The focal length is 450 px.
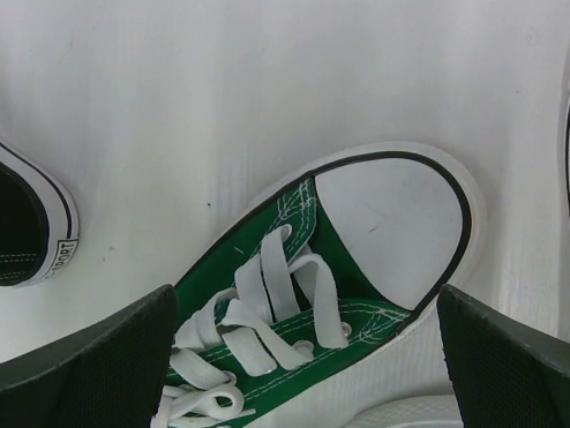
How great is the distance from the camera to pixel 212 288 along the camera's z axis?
0.21m

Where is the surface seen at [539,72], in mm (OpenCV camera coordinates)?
(116, -65, 201)

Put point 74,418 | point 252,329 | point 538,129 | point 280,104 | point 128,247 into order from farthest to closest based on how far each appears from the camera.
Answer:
point 128,247 > point 280,104 > point 538,129 > point 252,329 > point 74,418

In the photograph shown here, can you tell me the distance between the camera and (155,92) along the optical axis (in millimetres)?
258

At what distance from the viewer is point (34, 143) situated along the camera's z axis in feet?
0.92

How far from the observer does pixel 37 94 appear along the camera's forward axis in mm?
280

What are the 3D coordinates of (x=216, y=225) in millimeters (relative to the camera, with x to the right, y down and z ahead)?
(-37, 6, 248)

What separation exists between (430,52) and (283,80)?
74 mm

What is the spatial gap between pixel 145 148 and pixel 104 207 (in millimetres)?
43

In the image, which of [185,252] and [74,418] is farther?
[185,252]

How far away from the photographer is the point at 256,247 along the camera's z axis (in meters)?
0.20

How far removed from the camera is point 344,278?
180 millimetres

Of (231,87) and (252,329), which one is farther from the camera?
(231,87)

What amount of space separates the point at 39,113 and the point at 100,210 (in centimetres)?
7.2

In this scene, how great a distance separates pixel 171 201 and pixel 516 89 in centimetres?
18.5

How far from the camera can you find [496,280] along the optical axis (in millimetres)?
206

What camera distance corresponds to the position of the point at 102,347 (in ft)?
0.32

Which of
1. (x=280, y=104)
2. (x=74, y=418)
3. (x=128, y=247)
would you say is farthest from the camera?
(x=128, y=247)

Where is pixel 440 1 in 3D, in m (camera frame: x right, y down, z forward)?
(0.074, -0.101, 0.213)

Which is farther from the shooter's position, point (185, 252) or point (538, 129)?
point (185, 252)

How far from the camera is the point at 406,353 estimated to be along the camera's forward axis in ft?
0.72

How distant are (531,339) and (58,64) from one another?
28.6 centimetres

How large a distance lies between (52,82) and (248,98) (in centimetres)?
12.5
